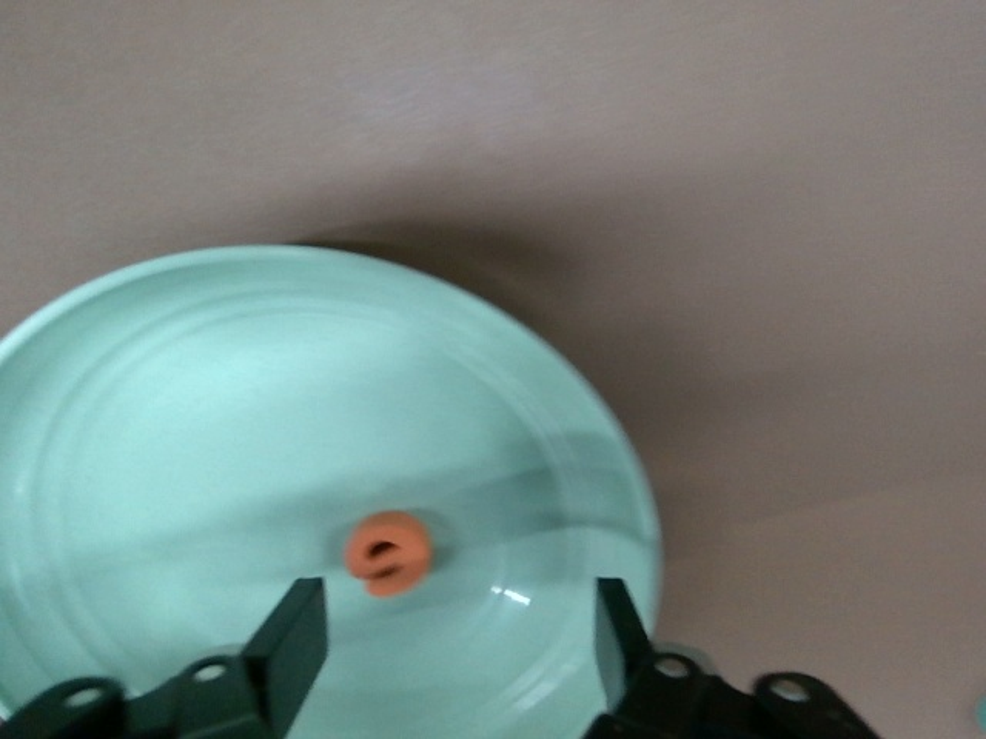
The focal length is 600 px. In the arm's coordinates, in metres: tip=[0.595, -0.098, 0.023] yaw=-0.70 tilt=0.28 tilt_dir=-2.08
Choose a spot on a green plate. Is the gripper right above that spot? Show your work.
Green plate: pixel (213, 407)
Where the gripper would land: (460, 555)
Error right in the image ≈ -0.066 m
Error up in the image ≈ 0.052 m
Image right, in the arm's axes = (cos(yaw), sin(yaw)) = (cos(-0.70), sin(-0.70)) = (0.765, -0.644)
Image up, in the arm's axes = (-sin(yaw), cos(yaw)) = (0.644, 0.765)
Move = error right × image right + error up × image up = -0.066 × (0.765, -0.644) + 0.052 × (0.644, 0.765) = (-0.017, 0.082) m
Goal = tip + move = (0.595, -0.098) + (-0.017, 0.082) = (0.578, -0.016) m
Distance to move = √((-0.017)² + 0.082²) = 0.084 m
Lined up (within 0.02 m)? 0.084 ≥ 0.02, so no
